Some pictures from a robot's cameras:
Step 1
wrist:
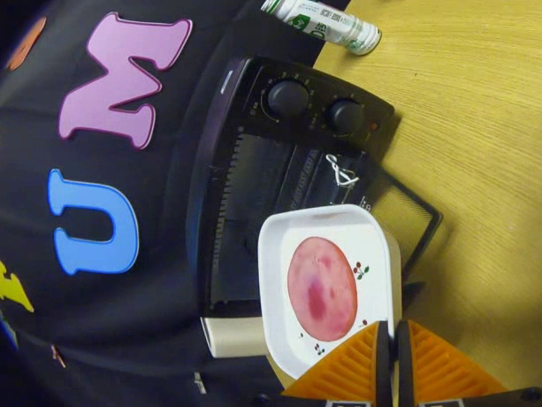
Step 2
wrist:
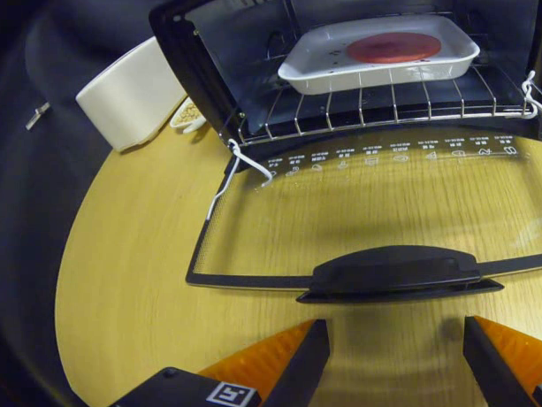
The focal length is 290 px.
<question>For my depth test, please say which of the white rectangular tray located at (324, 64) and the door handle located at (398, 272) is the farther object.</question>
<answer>white rectangular tray</answer>
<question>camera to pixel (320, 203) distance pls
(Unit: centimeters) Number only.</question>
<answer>23.4</answer>
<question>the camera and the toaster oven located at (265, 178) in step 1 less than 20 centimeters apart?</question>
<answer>No.</answer>
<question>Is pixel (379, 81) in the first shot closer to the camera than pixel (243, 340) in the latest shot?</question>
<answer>No.</answer>
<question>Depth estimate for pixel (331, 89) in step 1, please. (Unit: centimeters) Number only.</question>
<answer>26.3</answer>
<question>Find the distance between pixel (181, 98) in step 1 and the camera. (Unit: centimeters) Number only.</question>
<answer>69.6</answer>
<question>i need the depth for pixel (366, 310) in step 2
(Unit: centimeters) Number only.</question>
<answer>16.6</answer>
